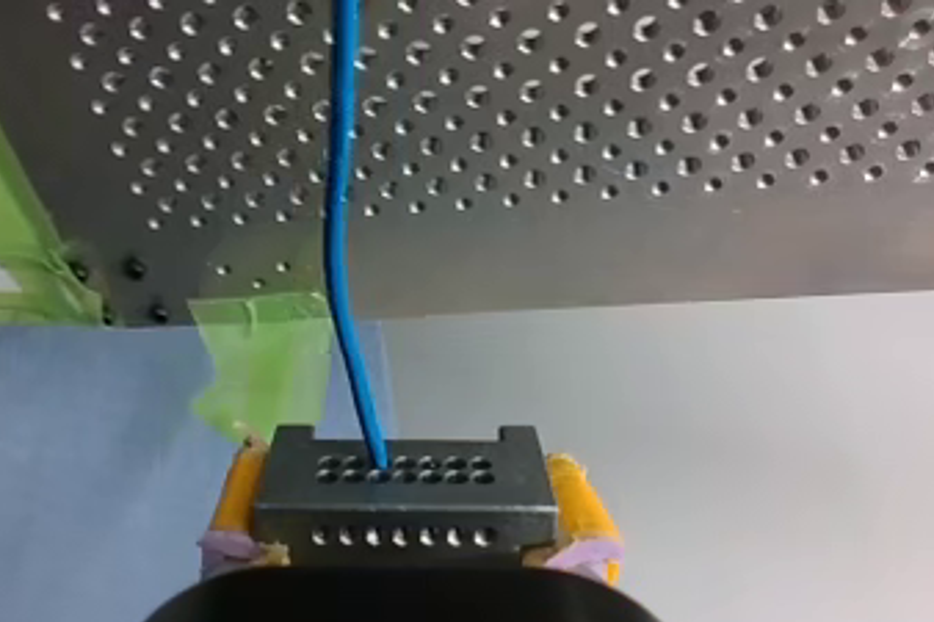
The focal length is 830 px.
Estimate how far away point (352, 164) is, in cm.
34.4
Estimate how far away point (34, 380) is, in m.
0.564
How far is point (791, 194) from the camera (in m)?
0.335
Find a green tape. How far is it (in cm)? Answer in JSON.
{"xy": [263, 333], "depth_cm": 42.3}
